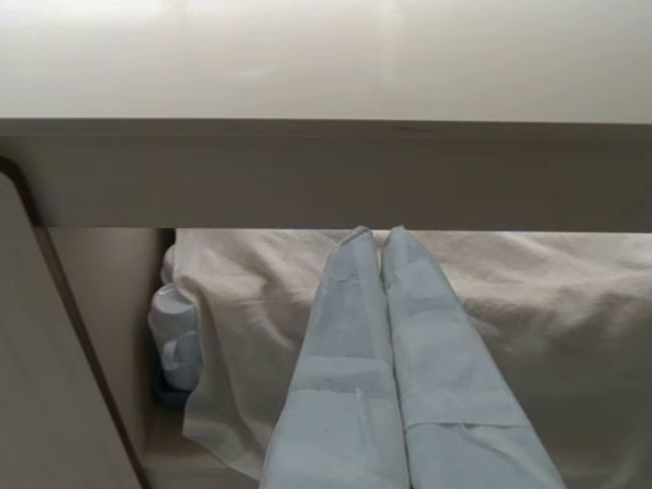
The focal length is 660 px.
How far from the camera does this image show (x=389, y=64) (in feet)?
1.700

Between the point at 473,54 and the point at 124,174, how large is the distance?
0.936 ft

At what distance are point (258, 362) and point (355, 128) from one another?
16.10 inches

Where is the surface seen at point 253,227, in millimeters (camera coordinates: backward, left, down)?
(-525, 58, -13)

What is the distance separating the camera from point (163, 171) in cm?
48.7

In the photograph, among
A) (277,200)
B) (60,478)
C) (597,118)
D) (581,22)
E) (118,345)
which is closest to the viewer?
(597,118)

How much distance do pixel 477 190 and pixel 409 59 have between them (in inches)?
4.69

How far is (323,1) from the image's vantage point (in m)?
0.610

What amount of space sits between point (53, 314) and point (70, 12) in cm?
26.8

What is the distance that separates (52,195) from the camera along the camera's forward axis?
507 millimetres

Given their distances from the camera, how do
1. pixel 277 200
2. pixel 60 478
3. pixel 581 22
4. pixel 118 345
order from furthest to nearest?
pixel 60 478
pixel 118 345
pixel 581 22
pixel 277 200

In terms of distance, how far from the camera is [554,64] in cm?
51.7

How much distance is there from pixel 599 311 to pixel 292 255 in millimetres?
364

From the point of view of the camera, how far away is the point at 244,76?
50.5 cm

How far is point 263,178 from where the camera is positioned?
0.489 metres

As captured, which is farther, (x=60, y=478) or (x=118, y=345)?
(x=60, y=478)

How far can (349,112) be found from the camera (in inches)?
18.26

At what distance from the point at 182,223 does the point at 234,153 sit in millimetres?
85

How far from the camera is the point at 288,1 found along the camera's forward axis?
24.01 inches

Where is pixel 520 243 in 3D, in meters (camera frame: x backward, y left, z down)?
(-0.801, -0.235, 0.000)

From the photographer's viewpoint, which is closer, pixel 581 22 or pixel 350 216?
pixel 350 216

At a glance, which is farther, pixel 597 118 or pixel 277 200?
pixel 277 200

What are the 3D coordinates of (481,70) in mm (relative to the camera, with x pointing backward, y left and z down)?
(-509, -118, -132)
